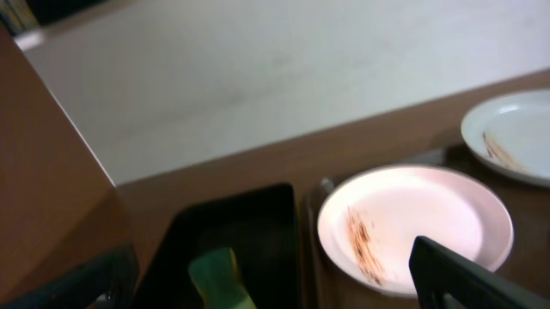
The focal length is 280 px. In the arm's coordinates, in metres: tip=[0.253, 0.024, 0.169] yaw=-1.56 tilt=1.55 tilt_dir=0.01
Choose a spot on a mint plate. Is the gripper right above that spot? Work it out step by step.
Mint plate: at (511, 136)
Going straight down, the gripper lands: below the image
Error right in the image ≈ 0.282 m
Error up in the image ≈ 0.273 m
Image right, in the arm's axes = (cos(yaw), sin(yaw)) = (cos(-1.56), sin(-1.56)) = (0.011, -1.000)
Image up, in the arm's axes = (-sin(yaw), cos(yaw)) = (1.000, 0.011)
Move = error right · image right + error up · image up = 0.282 · (0.011, -1.000) + 0.273 · (1.000, 0.011) = (0.276, -0.279) m
Goal = tip + move = (0.253, 0.024) + (0.276, -0.279) = (0.529, -0.255) m
Length of the move = √(0.276² + (-0.279)²) = 0.392 m
Lined up (within 0.02 m)? 0.392 ≥ 0.02, so no
